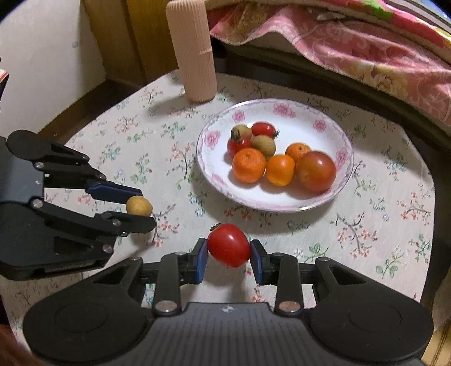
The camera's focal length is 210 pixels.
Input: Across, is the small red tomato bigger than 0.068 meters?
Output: no
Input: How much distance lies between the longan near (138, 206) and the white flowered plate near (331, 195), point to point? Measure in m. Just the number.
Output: 0.174
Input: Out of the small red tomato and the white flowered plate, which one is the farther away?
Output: white flowered plate
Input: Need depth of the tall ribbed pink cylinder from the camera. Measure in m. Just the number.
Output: 0.255
